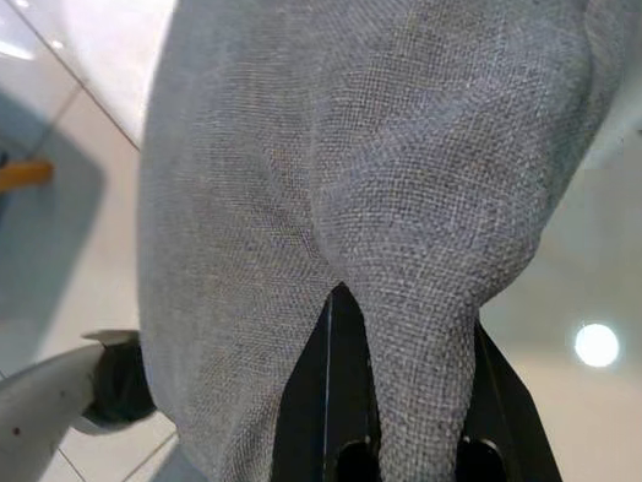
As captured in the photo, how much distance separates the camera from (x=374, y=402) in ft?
0.223

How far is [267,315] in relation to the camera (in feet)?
0.425

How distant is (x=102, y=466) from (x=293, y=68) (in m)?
1.096

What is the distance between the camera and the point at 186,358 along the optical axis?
0.160 meters

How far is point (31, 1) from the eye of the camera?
2.962 feet

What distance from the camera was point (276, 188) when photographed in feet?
0.435

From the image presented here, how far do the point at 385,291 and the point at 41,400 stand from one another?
0.444m

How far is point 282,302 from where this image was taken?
0.417ft

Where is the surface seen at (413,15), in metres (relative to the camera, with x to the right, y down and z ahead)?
(0.019, -0.047, 0.101)

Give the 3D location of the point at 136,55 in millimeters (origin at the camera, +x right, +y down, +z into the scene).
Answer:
(-135, -136, 368)

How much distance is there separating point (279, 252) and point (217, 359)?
0.037 meters

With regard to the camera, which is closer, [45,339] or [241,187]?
[241,187]

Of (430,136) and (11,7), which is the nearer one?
(430,136)

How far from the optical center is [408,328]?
70 millimetres

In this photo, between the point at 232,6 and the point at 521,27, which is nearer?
the point at 521,27

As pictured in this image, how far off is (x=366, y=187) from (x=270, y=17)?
0.284ft

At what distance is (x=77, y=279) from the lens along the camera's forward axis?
0.913 meters

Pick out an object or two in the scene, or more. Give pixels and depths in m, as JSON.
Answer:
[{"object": "grey fabric", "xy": [411, 340], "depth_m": 0.069}]
